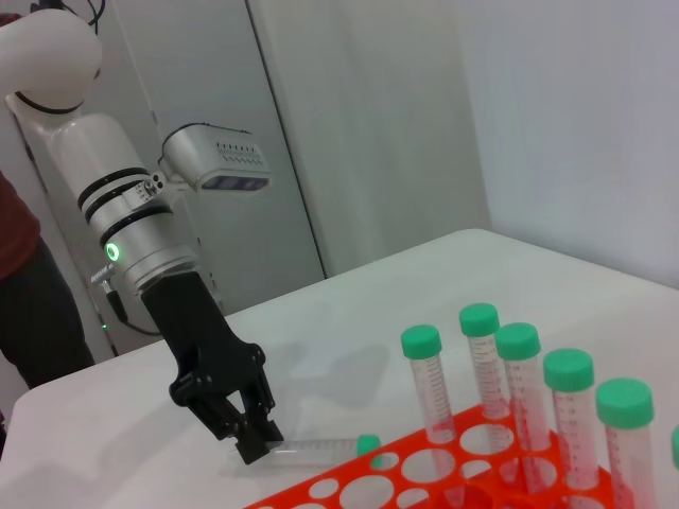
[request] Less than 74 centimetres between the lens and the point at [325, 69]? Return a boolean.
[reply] false
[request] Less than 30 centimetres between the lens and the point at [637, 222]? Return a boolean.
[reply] false
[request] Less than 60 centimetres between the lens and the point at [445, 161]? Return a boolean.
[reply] false
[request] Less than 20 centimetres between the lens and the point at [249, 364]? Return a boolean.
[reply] false
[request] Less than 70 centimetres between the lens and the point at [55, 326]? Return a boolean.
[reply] false
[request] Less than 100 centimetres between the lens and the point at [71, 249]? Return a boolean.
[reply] false
